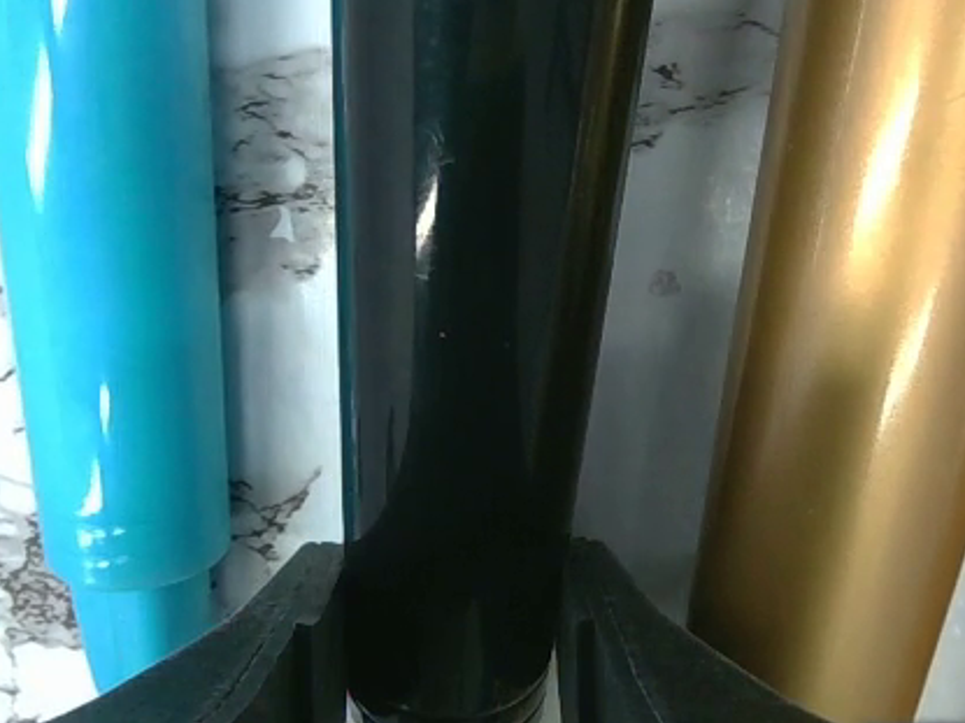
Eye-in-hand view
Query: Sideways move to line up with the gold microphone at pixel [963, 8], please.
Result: Right 5.1 cm
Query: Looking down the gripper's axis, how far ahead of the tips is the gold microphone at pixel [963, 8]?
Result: 0.6 cm
